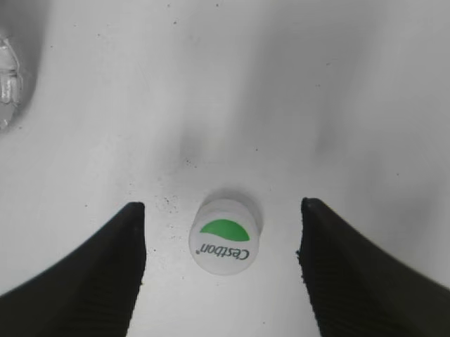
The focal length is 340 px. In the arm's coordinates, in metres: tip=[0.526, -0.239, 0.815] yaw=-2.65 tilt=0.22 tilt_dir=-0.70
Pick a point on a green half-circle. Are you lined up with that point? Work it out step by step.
Green half-circle: at (230, 231)
Spot straight below the gripper: (228, 195)
Error right in the image ≈ 0.002 m
Error up in the image ≈ -0.013 m
Image right, in the arm's axes = (cos(yaw), sin(yaw)) = (cos(-2.65), sin(-2.65)) = (-0.882, -0.472)
Image up, in the arm's axes = (-sin(yaw), cos(yaw)) = (0.472, -0.882)
Move = error right × image right + error up × image up = 0.002 × (-0.882, -0.472) + (-0.013) × (0.472, -0.882) = (-0.008, 0.011) m
Goal = tip + move = (0.526, -0.239) + (-0.008, 0.011) = (0.518, -0.228) m
Distance to move = √((-0.008)² + 0.011²) = 0.014 m
Lined up (within 0.02 m)? 0.014 < 0.02, so yes
